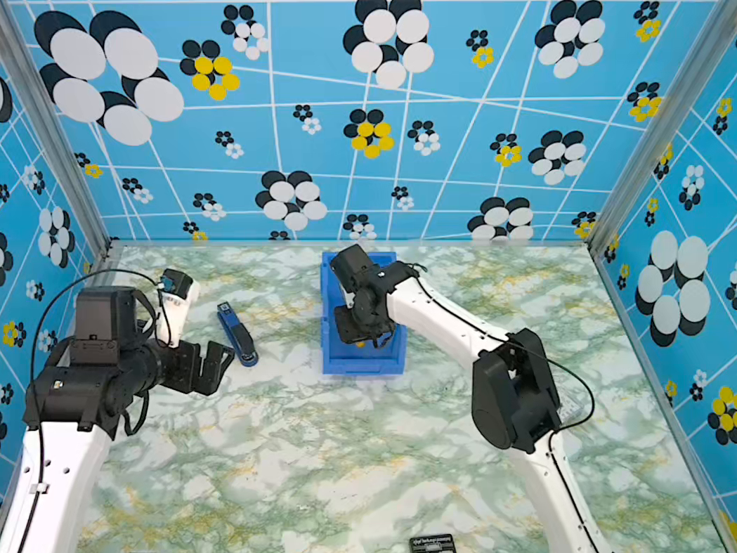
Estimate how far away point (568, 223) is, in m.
1.220
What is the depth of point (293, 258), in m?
1.198
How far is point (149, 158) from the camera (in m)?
1.087
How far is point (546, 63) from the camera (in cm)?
93.3
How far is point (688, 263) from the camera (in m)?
0.967
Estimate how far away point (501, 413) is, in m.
0.600
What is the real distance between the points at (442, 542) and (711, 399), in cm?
54.4
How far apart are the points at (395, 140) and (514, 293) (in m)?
0.420
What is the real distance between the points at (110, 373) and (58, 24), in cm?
69.3
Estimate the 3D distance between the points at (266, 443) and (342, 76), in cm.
68.2
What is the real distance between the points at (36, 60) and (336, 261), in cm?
64.8
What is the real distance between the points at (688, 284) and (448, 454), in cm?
55.9
